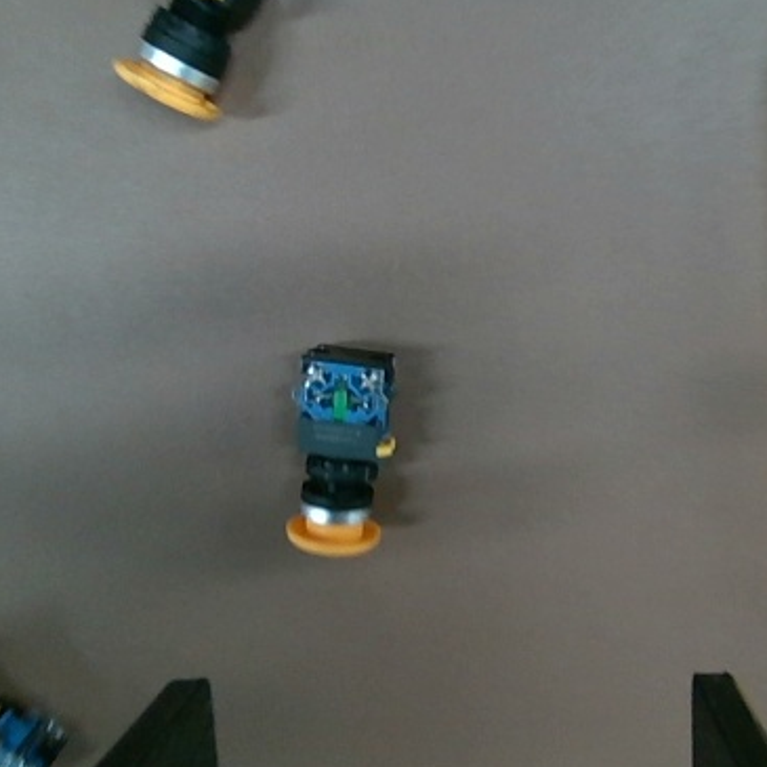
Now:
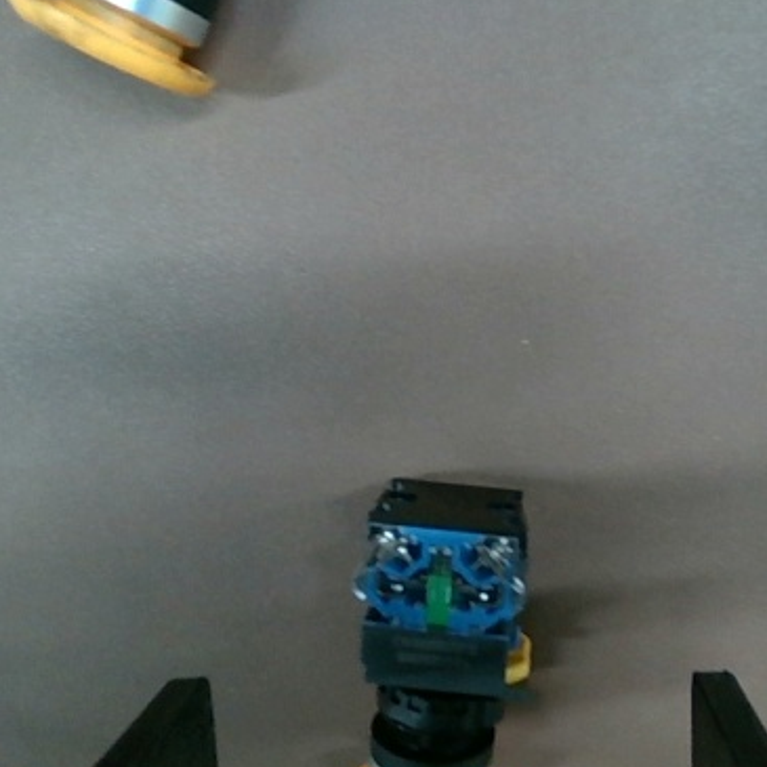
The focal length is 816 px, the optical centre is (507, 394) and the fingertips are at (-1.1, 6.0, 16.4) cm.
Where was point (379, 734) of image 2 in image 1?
[306, 487]
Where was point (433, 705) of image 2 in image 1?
[336, 466]
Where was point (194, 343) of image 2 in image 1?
[202, 261]
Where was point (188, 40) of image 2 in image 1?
[207, 91]
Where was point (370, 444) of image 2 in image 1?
[305, 323]
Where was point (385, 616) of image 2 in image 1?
[310, 415]
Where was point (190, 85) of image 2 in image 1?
[209, 115]
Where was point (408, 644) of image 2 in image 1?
[322, 429]
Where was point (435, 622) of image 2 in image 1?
[337, 418]
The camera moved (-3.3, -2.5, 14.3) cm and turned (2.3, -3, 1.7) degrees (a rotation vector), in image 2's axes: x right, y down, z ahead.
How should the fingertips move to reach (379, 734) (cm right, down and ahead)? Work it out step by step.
In image 1: (306, 487)
Lens distortion: small
With the camera's turn undone = (306, 487) rotated by (-2.3, 3, -1.7) degrees = (353, 524)
Shift in y = 524 - 734 = -210 px
Pixels from centre = 524 - 394 = 130 px
Depth = (focal length * move down - pixels from centre * move ahead) / shift = (816 * (-2.5) - 130 * 14.3) / (-210) = (-2040 - 1859) / (-210) = -3899 / (-210) = 18.6 cm
Right of the camera = (x - centre x) * depth / focal length = (379 - 507) * 18.6 / 816 = -2.9 cm
Down from the camera = (y - centre y) * depth / focal length = (734 - 394) * 18.6 / 816 = 7.8 cm
From the fingertips = (right, down, depth) - fingertips = (-2.9, 7.8, 18.6) - (-1.1, 6.0, 16.4) = (-1.8, 1.8, 2.2) cm
Is that point where the fingertips would close? no
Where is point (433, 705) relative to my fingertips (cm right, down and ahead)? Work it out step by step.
In image 1: (336, 466)
Lens distortion: small
With the camera's turn undone = (336, 466) rotated by (-2.3, 3, -1.7) degrees = (382, 503)
Shift in y = 503 - 705 = -202 px
Pixels from centre = 503 - 394 = 109 px
Depth = (focal length * move down - pixels from centre * move ahead) / shift = (816 * (-2.5) - 109 * 14.3) / (-202) = (-2040 - 1558.7) / (-202) = -3598.7 / (-202) = 17.8 cm
Right of the camera = (x - centre x) * depth / focal length = (433 - 507) * 17.8 / 816 = -1.6 cm
Down from the camera = (y - centre y) * depth / focal length = (705 - 394) * 17.8 / 816 = 6.8 cm
From the fingertips = (right, down, depth) - fingertips = (-1.6, 6.8, 17.8) - (-1.1, 6.0, 16.4) = (-0.5, 0.8, 1.4) cm
Is that point where the fingertips would close? maybe
